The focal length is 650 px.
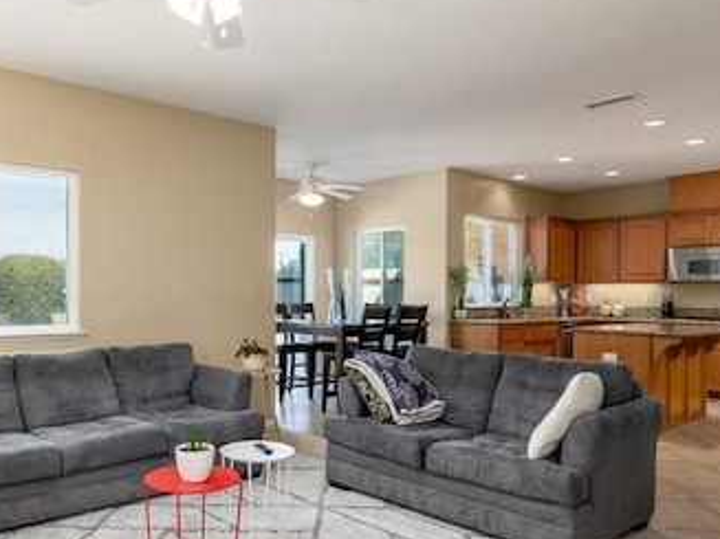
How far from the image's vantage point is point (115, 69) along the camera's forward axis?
4.20 meters

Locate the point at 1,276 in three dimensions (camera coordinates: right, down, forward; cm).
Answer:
(-250, 4, 417)

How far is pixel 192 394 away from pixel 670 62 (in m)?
3.83

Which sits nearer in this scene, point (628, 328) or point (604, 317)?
point (628, 328)

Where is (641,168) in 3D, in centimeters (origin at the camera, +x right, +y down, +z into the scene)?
(317, -115, 816)

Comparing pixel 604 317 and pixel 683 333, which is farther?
pixel 604 317

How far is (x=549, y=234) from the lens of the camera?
29.6 ft

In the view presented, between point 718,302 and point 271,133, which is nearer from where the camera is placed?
point 271,133

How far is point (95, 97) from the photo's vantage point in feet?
15.1

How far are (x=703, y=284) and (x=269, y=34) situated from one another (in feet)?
23.1

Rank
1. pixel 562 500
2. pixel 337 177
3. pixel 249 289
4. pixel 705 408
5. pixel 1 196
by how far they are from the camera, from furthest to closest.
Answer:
pixel 337 177 → pixel 705 408 → pixel 249 289 → pixel 1 196 → pixel 562 500

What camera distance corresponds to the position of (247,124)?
569 centimetres

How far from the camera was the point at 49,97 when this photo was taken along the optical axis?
170 inches

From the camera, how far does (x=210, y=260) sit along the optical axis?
5.35m

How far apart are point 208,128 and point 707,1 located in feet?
11.4

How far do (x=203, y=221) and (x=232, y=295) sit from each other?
27.5 inches

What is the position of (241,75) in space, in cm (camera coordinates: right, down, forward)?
(-85, -134, 446)

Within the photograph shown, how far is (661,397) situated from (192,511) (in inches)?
174

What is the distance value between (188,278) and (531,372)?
2.76m

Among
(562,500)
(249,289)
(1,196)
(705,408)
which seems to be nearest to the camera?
(562,500)

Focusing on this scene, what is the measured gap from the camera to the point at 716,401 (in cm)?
796

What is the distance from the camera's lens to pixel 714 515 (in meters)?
3.90

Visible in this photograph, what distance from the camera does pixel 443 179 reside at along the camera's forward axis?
26.0ft
